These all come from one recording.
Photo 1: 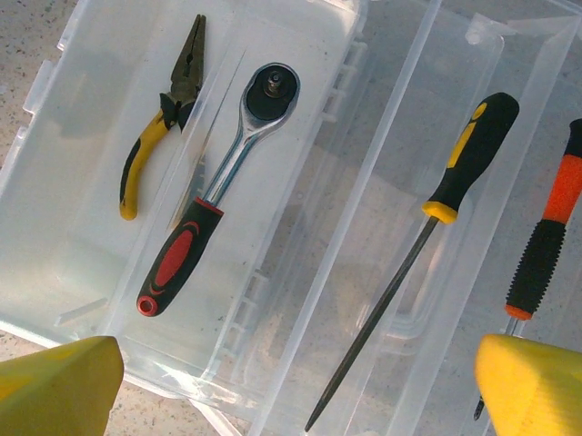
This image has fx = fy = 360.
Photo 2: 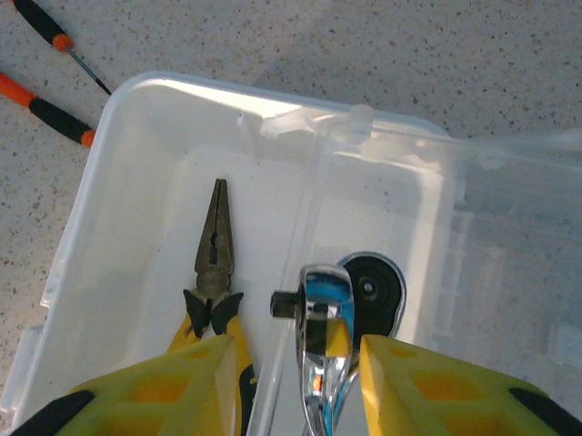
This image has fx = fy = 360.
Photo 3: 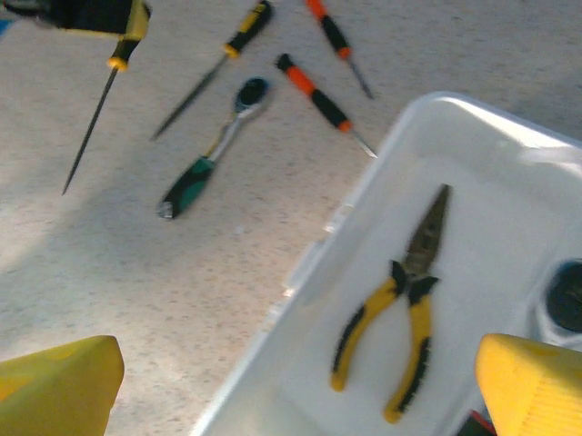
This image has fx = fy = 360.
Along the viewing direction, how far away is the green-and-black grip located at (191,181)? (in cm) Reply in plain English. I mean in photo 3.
The green-and-black grip located at (191,181) sits about 30.7 cm away.
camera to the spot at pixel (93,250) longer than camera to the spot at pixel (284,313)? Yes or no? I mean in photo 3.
yes
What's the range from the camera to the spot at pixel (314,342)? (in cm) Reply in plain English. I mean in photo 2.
That's 9.6 cm.
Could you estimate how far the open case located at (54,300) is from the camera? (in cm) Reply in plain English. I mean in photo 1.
Looks like 24.5 cm.
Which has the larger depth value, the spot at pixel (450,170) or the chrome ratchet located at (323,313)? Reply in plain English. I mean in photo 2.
Farther: the spot at pixel (450,170)
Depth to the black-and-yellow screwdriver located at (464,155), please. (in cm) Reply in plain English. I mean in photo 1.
About 15.5 cm from the camera.
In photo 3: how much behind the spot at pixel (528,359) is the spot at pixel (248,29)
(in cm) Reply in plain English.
26.3 cm.
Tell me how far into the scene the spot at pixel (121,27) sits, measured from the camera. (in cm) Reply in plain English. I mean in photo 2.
Roughly 24.0 cm from the viewpoint.
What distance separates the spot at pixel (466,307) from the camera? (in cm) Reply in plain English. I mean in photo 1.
Roughly 27.6 cm from the viewpoint.
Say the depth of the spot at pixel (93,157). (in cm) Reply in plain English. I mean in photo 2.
Somewhere near 15.0 cm.
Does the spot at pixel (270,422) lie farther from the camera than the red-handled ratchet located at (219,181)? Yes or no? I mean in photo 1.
yes
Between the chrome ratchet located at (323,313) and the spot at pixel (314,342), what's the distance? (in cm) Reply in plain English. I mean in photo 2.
approx 0.9 cm
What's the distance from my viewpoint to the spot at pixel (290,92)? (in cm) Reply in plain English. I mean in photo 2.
Its depth is about 22.6 cm.
